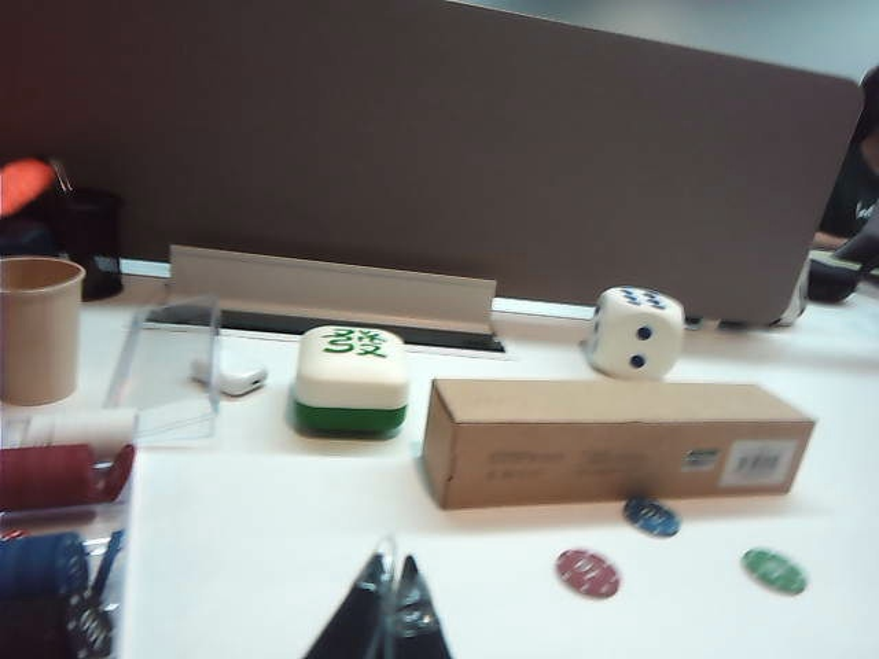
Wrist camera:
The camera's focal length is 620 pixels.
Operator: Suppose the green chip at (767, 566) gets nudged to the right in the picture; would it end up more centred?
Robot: No
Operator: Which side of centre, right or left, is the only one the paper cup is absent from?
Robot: Right
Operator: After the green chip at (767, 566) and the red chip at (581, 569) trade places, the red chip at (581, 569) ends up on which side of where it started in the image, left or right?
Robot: Right
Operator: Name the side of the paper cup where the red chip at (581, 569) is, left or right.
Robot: Right
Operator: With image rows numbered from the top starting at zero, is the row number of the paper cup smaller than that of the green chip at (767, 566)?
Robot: Yes
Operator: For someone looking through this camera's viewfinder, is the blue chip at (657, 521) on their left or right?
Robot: Right
